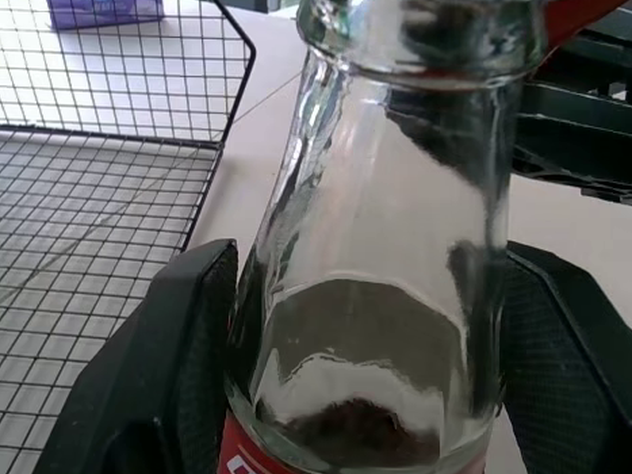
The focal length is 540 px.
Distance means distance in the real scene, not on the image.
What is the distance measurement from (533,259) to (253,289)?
0.043 m

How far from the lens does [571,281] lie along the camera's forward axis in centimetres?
7.6

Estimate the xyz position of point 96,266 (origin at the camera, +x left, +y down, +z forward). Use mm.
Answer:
(106, 14, 257)

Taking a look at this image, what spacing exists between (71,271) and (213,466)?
20.2 cm

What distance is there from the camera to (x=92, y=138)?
13.78 inches

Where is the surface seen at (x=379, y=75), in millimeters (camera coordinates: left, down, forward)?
(-8, -20, 67)

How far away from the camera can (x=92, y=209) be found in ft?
0.962

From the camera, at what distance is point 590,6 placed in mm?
62

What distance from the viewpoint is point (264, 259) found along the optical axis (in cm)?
8.2

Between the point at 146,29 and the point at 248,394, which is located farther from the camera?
the point at 146,29

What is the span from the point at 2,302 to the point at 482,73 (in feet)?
0.778

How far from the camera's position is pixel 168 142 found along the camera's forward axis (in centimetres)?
34.8

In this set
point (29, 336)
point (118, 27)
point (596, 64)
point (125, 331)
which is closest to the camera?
point (125, 331)

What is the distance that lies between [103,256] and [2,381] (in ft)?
0.251

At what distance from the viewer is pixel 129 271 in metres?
0.255

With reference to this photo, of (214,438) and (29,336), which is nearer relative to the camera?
(214,438)

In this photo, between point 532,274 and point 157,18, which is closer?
point 532,274

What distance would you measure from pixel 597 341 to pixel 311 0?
0.182ft

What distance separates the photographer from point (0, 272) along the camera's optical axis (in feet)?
0.817

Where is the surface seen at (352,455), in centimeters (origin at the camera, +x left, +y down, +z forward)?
(-0.5, 3.2, 7.9)

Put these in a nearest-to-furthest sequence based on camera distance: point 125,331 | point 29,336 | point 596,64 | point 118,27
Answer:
point 125,331, point 596,64, point 29,336, point 118,27

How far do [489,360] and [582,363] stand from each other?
0.77 inches

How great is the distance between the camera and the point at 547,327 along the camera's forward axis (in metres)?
0.073
